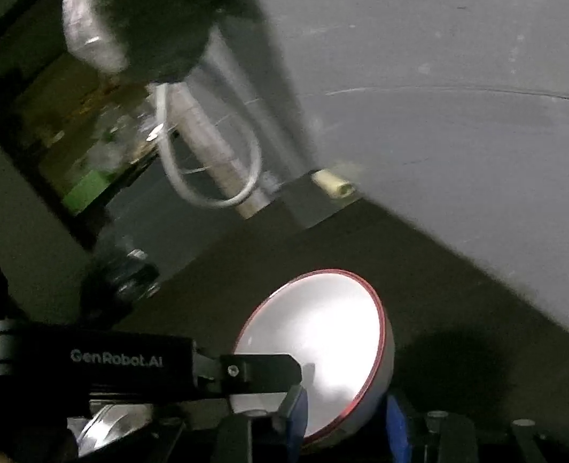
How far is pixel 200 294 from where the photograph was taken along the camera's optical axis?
524 millimetres

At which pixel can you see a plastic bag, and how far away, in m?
[135,0], 0.330 m

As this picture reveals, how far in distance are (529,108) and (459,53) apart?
0.130 feet

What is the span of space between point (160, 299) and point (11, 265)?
4.926ft

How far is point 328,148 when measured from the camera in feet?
1.551

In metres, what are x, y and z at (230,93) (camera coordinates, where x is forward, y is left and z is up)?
(0.768, 0.116, 0.281)

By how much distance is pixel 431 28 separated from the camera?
0.495 feet

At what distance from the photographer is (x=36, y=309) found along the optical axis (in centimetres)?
161.4

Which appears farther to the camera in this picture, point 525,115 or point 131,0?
point 131,0

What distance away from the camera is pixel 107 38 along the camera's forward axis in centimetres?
37.4

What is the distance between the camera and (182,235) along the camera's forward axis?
1.262 meters

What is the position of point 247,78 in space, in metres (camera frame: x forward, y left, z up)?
(0.634, 0.068, 0.259)

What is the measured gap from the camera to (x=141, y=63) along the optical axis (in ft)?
1.426

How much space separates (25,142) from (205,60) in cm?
161.1

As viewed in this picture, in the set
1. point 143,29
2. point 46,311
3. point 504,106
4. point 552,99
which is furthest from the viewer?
point 46,311

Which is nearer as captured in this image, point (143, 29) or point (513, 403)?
point (513, 403)

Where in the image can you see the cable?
(221, 204)

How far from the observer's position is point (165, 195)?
1.211 m

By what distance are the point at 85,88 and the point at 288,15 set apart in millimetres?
1929
